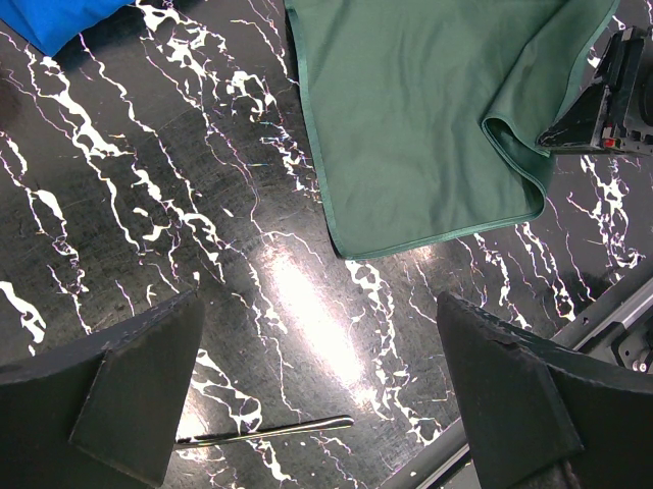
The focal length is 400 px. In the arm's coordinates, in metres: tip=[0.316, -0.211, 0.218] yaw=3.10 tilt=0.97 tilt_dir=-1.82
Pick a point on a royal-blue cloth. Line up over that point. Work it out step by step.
Royal-blue cloth: at (48, 22)
Where the gripper would land: (255, 286)
Gap right in the picture ≈ -0.155 m
Gap up in the picture ≈ 0.185 m
Picture right, in the arm's axes = (cos(yaw), sin(yaw)) = (cos(3.10), sin(3.10)) = (-0.999, 0.042)
Picture up, in the arm's axes = (-sin(yaw), cos(yaw)) = (-0.042, -0.999)
Move = gap right * picture right + gap up * picture up = -0.155 * (-0.999, 0.042) + 0.185 * (-0.042, -0.999) = (0.147, -0.191) m
New position = tip + move = (0.316, -0.211) + (0.147, -0.191) = (0.463, -0.402) m
Distance to move = sqrt(0.147^2 + (-0.191)^2) = 0.241 m
Lined up to begin with (within 0.02 m)? 0.241 >= 0.02, so no
